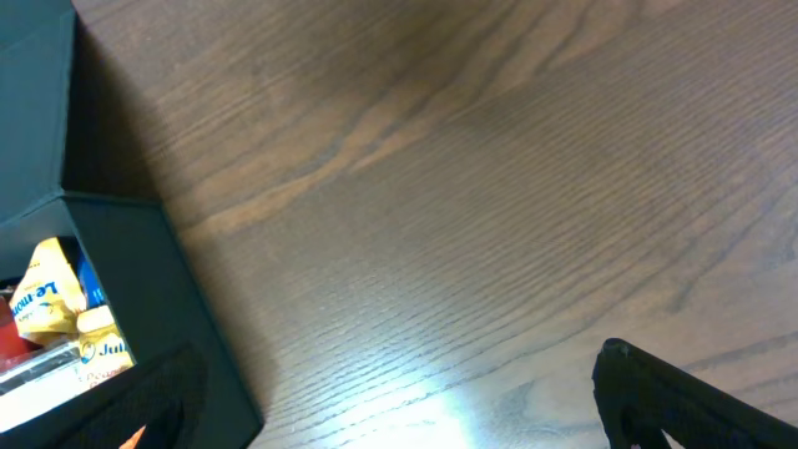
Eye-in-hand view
**How much does the wrist need to advance for the fingertips to be even with the packet seen at (48, 299)?
1: 78 mm
2: 434 mm
3: 245 mm
4: 138 mm**
4

**In the approach direction, what's the distance between the fingertips and the dark box seen at (120, 228)?
1: 218 mm
2: 151 mm**
2

**Lateral shift needed to align the end effector with the dark box seen at (120, 228)?
1: right: 171 mm
2: left: 171 mm**
2

**Relative to where the hand is now, is the packet seen at (48, 299) left or right?
1: right
2: left**
2

